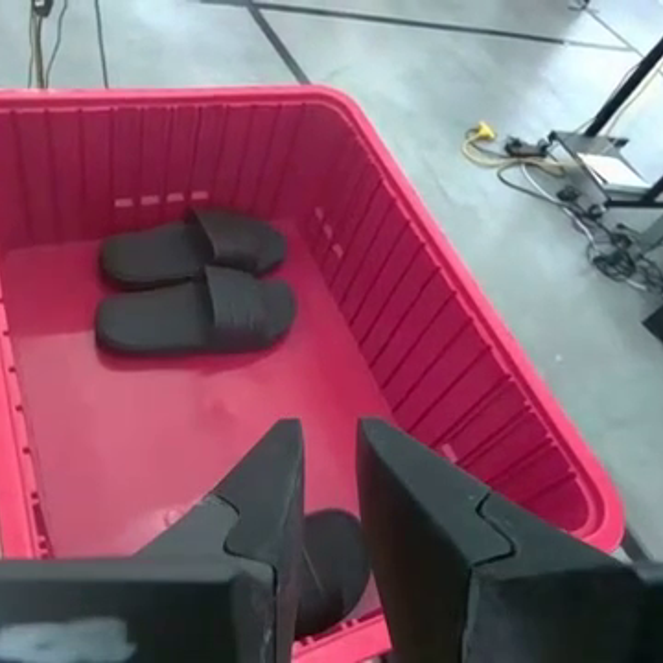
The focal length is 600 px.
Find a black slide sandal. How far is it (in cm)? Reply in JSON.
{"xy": [221, 314], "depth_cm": 66.5}
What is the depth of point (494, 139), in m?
3.354
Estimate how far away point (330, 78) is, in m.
3.214
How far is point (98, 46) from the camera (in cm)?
274.3
